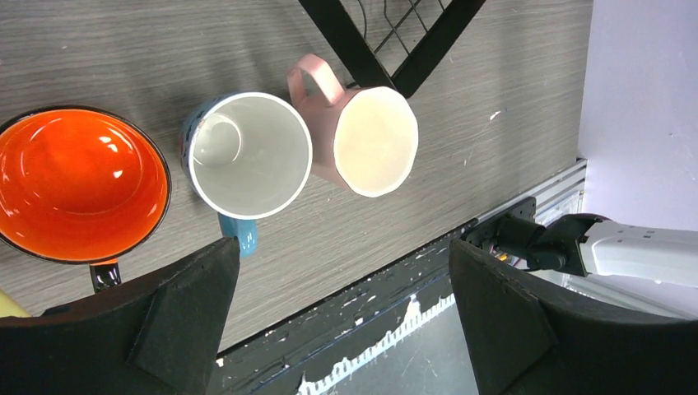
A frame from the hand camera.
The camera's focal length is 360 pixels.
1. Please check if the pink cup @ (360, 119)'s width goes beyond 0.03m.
yes
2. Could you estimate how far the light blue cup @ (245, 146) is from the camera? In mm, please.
320mm
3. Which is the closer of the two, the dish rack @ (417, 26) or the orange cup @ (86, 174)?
the orange cup
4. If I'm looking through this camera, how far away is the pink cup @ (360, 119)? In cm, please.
28.2cm
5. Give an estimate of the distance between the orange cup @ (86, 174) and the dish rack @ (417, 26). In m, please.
0.338m
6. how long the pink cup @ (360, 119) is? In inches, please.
4.4in
